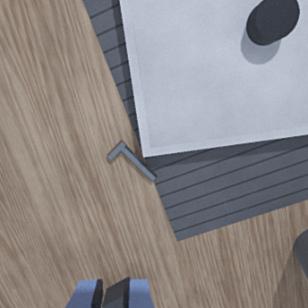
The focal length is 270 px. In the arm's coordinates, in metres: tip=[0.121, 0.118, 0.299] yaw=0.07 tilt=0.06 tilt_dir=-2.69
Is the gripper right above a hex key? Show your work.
Hex key: pixel (132, 158)
Going straight down, the gripper lands at: (140, 167)
Gap right in the image ≈ -0.009 m
Gap up in the image ≈ 0.009 m
Image right, in the arm's axes = (cos(yaw), sin(yaw)) = (cos(0.07), sin(0.07)) = (0.998, 0.070)
Image up, in the arm's axes = (-sin(yaw), cos(yaw)) = (-0.070, 0.998)
Move = gap right × image right + gap up × image up = -0.009 × (0.998, 0.070) + 0.009 × (-0.070, 0.998) = (-0.010, 0.008) m
Goal = tip + move = (0.121, 0.118) + (-0.010, 0.008) = (0.111, 0.126) m
Distance to move = √((-0.010)² + 0.008²) = 0.013 m
Lined up (within 0.02 m)? 0.013 < 0.02, so yes
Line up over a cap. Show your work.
Cap: pixel (273, 18)
Going straight down, the gripper lands at: (140, 167)
Gap right in the image ≈ 0.115 m
Gap up in the image ≈ 0.134 m
Image right, in the arm's axes = (cos(yaw), sin(yaw)) = (cos(0.07), sin(0.07)) = (0.998, 0.070)
Image up, in the arm's axes = (-sin(yaw), cos(yaw)) = (-0.070, 0.998)
Move = gap right × image right + gap up × image up = 0.115 × (0.998, 0.070) + 0.134 × (-0.070, 0.998) = (0.105, 0.142) m
Goal = tip + move = (0.121, 0.118) + (0.105, 0.142) = (0.226, 0.260) m
Distance to move = √(0.105² + 0.142²) = 0.177 m
Already lined up (within 0.02 m)? 0.177 ≥ 0.02, so no
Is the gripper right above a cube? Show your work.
Cube: pixel (115, 302)
Going straight down, the gripper lands at: (140, 167)
Gap right in the image ≈ -0.030 m
Gap up in the image ≈ -0.158 m
Image right, in the arm's axes = (cos(yaw), sin(yaw)) = (cos(0.07), sin(0.07)) = (0.998, 0.070)
Image up, in the arm's axes = (-sin(yaw), cos(yaw)) = (-0.070, 0.998)
Move = gap right × image right + gap up × image up = -0.030 × (0.998, 0.070) + (-0.158) × (-0.070, 0.998) = (-0.019, -0.160) m
Goal = tip + move = (0.121, 0.118) + (-0.019, -0.160) = (0.102, -0.042) m
Distance to move = √((-0.019)² + (-0.160)²) = 0.161 m
Lined up (within 0.02 m)? 0.161 ≥ 0.02, so no
